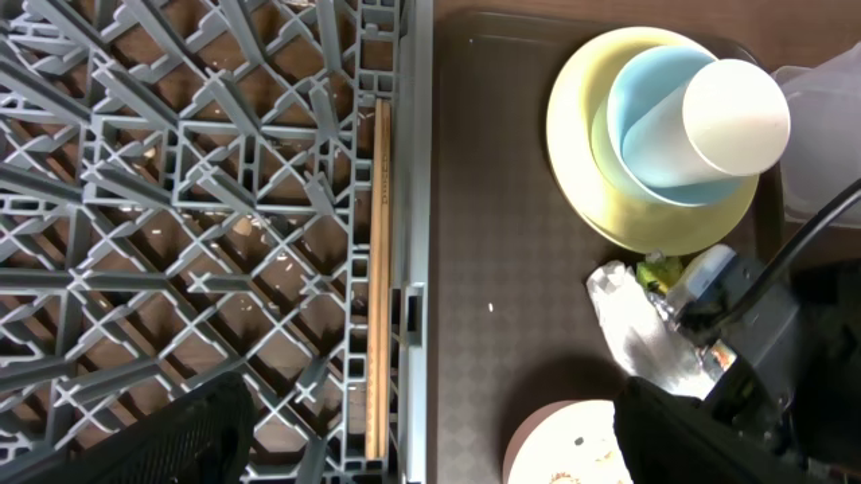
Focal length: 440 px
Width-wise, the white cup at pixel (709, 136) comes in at 7 centimetres.
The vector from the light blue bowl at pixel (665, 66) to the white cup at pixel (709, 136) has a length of 8 centimetres.
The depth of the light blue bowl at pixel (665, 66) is 32 centimetres.
